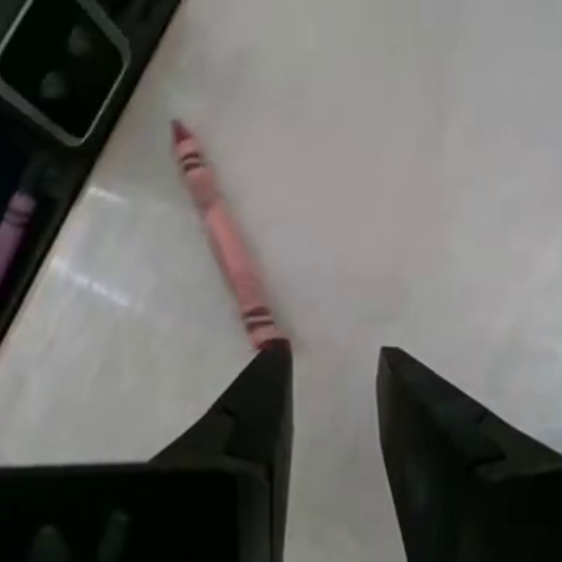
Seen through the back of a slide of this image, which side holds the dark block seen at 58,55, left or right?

right

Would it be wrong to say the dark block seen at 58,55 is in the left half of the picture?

no

